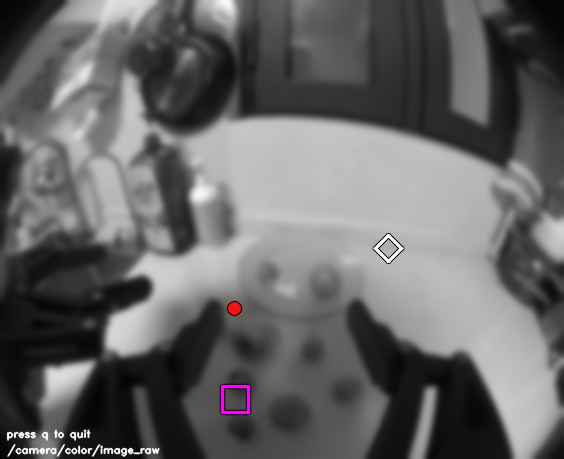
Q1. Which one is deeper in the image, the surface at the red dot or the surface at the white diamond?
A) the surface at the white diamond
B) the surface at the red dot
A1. A

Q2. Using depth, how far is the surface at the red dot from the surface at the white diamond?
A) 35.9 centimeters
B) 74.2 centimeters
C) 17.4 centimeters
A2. A

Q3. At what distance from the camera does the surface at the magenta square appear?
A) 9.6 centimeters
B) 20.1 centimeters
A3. B

